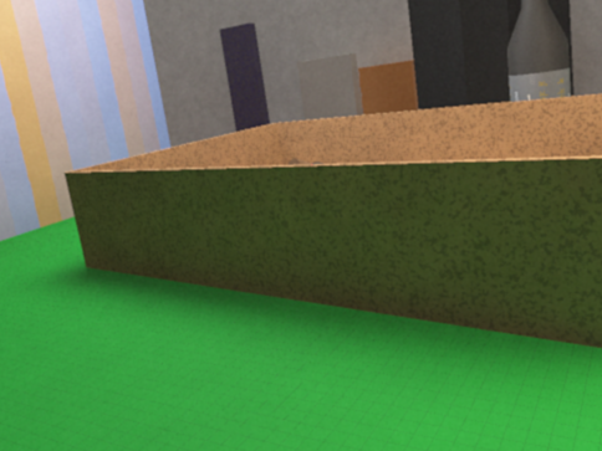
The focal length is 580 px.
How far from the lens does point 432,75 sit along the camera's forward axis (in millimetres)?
2079

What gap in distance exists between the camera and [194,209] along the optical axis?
0.566 meters

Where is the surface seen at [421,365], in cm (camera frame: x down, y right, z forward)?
(9.0, 7.7, 37.7)

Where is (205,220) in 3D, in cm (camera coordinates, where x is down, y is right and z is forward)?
(-0.5, -9.2, 56.0)

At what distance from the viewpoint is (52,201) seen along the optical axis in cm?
104.0

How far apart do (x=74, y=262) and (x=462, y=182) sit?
0.544m

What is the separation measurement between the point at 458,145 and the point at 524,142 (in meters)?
0.088

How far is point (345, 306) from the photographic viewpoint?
0.484m

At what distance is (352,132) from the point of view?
0.898 meters

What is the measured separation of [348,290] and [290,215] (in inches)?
3.11

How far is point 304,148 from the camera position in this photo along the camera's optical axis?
96.4 centimetres

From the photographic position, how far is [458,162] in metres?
0.388

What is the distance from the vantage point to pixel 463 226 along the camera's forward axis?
40.0 cm

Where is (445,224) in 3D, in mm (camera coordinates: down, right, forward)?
(-1, 101, 407)

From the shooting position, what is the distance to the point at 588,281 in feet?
1.181
